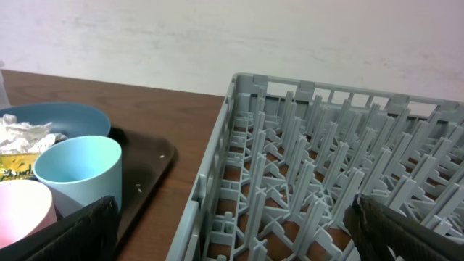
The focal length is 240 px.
gap fingertips the pink-white cup at [27, 214] - 21.1 cm
the light blue cup at [77, 167] offset left or right of the fingertips - left by 17.2 cm
remaining stroke from the fingertips to the light blue cup at [77, 167] - 14.8 cm
